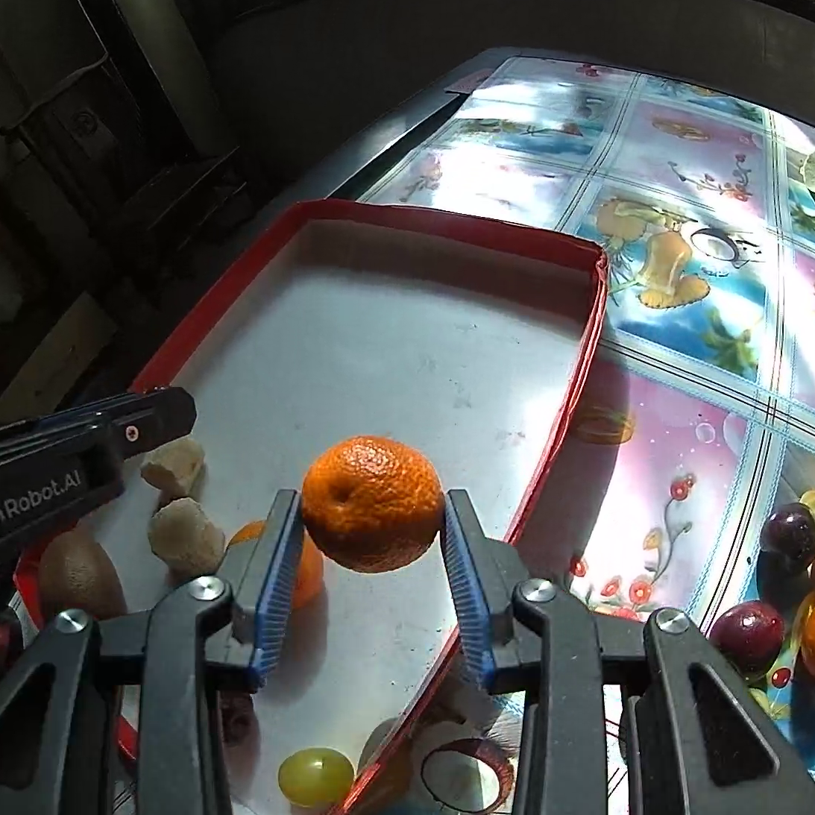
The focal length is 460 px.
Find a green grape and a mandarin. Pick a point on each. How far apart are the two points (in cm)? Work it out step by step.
Green grape: pixel (315, 778), depth: about 10.8 cm
Mandarin: pixel (373, 502), depth: about 10.9 cm
Gap in the image plane: about 10.0 cm
Depth gap = 10.9 - 10.8 = 0.1 cm
Total distance = sqrt(gap in the image plane^2 + depth gap^2) = sqrt(10.0^2 + 0.1^2) = 10.0 cm
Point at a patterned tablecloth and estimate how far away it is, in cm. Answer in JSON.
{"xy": [710, 465], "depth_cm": 14.8}
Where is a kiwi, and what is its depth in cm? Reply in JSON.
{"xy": [77, 570], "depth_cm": 16.2}
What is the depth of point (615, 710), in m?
0.112
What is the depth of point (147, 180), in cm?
137.4
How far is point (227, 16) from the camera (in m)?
1.265
